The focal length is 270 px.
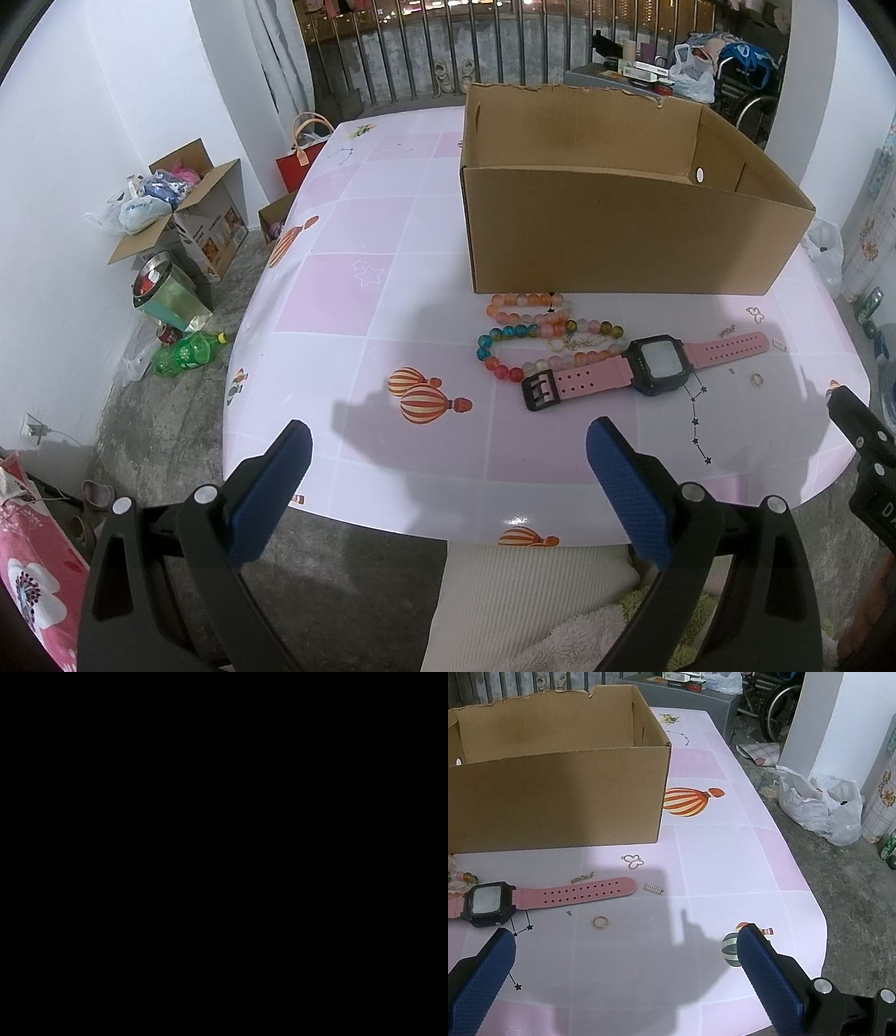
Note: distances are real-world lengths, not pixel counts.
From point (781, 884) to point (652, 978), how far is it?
0.168m

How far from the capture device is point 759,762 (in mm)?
1465

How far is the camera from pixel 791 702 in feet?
4.808

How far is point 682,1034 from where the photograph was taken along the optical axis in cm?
17.2

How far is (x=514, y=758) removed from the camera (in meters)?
0.175

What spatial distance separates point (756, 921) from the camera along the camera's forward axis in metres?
0.243

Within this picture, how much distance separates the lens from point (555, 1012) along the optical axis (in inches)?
6.38

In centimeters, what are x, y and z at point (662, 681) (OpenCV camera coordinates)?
(-1.5, -83.1, 113.5)

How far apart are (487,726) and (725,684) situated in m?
1.130

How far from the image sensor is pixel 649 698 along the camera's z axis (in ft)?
3.700

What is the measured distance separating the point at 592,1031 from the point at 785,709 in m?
1.926

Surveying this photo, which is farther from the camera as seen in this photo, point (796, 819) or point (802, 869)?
point (796, 819)

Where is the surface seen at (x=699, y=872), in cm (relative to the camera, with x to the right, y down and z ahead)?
(2.8, 1.8, 27.1)

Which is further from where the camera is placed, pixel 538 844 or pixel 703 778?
pixel 703 778

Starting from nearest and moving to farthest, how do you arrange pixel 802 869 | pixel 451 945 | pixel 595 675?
pixel 451 945, pixel 802 869, pixel 595 675

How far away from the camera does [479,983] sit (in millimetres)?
65

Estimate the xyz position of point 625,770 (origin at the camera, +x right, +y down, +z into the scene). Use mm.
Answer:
(-36, -68, 211)

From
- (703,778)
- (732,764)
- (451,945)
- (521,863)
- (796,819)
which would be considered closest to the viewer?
(451,945)

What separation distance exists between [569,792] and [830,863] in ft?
3.780

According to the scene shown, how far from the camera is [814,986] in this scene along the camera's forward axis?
2.79 inches

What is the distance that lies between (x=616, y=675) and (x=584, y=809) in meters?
2.246

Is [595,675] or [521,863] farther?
[595,675]

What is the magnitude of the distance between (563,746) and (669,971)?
362mm
